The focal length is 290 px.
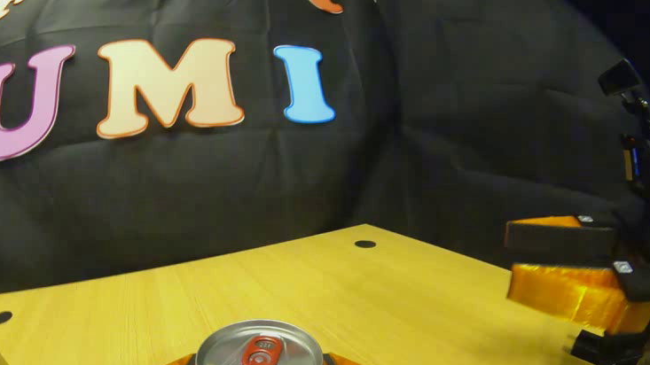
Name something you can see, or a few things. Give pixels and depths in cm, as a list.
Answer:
- table (408, 295): 41.8 cm

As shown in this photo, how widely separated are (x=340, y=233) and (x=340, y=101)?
444mm

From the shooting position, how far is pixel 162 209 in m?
0.526

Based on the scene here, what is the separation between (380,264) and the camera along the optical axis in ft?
1.863

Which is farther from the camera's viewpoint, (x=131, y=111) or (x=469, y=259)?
(x=469, y=259)

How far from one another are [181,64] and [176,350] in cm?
64.6

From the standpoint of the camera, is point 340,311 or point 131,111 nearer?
point 340,311

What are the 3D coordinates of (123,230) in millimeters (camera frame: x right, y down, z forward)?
(-417, 99, 469)

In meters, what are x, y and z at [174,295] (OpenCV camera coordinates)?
(-0.251, 0.212, 0.386)

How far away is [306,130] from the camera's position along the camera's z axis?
751mm

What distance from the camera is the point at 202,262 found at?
1.824 ft

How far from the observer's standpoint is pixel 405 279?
48.6 centimetres

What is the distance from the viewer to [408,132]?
2.944ft

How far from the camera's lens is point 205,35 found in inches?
22.79

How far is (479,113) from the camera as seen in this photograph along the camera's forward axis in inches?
29.40

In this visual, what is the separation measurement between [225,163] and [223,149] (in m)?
0.038

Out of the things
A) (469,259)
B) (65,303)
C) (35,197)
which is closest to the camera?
(65,303)

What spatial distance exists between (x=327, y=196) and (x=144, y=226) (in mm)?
495
